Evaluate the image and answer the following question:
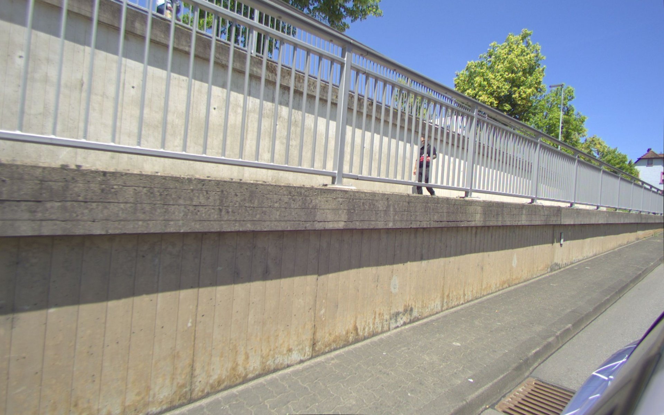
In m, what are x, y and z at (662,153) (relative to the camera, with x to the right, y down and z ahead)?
(52.96, -7.57, 54.23)

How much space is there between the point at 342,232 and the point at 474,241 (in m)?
2.45

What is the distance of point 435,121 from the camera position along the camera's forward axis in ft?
13.3

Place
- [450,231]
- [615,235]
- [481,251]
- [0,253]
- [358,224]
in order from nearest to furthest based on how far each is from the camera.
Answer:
[0,253]
[358,224]
[450,231]
[481,251]
[615,235]

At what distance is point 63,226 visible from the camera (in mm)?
1685

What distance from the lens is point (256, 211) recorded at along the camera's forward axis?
238 cm

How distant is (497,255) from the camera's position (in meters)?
5.07

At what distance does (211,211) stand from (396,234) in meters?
2.00

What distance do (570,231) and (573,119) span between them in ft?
95.0

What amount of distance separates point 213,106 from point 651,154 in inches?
2963

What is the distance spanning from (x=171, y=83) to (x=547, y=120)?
33503mm

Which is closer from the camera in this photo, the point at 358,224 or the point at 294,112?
the point at 294,112

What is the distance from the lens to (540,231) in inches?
244

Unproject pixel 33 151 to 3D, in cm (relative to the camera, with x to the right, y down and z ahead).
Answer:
(-378, -64, 440)

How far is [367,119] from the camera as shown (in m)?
3.28

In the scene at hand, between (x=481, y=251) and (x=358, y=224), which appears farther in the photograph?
(x=481, y=251)

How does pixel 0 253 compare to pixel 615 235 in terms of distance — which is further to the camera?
pixel 615 235

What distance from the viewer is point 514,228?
544cm

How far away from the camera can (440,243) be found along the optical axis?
4057 millimetres

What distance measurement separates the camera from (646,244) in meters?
11.6

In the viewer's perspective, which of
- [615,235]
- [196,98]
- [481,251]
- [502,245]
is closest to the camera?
[196,98]

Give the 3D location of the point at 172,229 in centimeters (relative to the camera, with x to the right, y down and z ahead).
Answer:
(-91, 14, 201)

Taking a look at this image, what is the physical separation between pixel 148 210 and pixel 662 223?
2305 cm
